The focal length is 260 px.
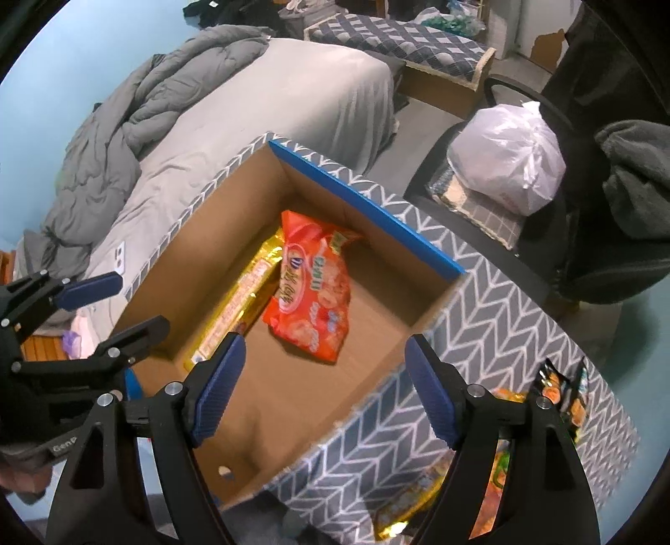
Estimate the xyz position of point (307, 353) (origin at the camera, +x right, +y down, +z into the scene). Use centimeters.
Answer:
(-1.8, 9.0, 27.7)

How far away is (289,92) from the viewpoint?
783mm

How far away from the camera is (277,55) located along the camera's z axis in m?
0.913

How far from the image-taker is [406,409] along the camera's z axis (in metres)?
0.238

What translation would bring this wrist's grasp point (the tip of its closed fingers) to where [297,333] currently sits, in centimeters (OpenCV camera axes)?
(-2.8, 2.5, 12.4)

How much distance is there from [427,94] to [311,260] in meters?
1.454

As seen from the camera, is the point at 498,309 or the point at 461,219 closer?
the point at 498,309

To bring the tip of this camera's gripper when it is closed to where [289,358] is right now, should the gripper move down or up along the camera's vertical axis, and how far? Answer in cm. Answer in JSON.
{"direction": "down", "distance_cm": 6.1}

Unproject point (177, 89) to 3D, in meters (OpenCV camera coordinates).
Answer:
(-0.684, -0.843, 0.832)

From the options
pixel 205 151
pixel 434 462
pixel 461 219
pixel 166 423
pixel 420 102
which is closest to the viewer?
pixel 166 423

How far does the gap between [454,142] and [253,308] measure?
0.530 meters

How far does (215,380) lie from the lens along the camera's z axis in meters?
0.083

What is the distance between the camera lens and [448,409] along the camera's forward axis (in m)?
0.069

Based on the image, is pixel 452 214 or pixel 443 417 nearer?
pixel 443 417

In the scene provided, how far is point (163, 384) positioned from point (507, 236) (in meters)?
0.644

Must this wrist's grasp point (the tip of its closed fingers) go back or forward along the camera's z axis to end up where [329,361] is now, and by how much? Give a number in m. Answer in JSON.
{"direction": "forward", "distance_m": 0.130}

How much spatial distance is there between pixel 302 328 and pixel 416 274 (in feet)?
0.408

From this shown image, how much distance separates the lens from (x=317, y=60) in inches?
32.46

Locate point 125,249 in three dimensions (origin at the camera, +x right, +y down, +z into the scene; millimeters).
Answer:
(-745, -84, 757)

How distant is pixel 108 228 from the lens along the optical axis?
0.829 meters

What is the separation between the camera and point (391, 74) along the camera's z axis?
86.6 centimetres

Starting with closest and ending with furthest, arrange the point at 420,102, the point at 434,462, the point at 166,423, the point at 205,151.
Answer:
the point at 166,423 → the point at 434,462 → the point at 205,151 → the point at 420,102

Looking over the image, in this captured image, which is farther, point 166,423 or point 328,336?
point 328,336

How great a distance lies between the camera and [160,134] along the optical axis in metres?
0.890

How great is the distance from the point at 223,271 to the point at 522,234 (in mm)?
602

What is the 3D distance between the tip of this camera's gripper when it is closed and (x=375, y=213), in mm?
113

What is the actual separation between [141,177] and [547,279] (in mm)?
1439
